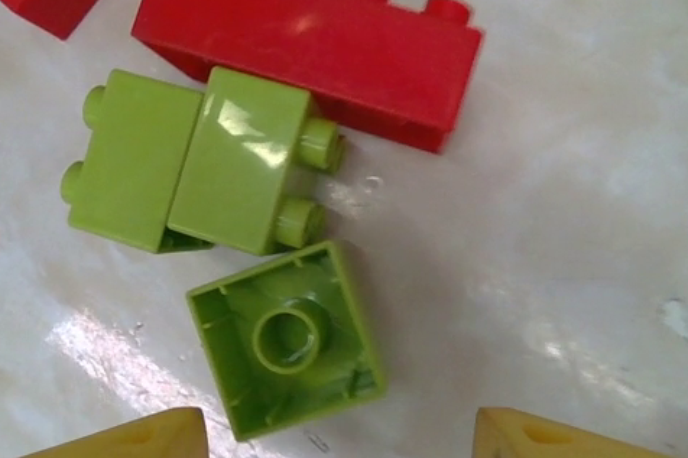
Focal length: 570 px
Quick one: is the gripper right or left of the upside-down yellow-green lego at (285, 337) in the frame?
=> right
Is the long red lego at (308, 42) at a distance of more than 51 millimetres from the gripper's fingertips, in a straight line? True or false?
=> true
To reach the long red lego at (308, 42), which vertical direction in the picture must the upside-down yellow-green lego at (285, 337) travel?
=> up
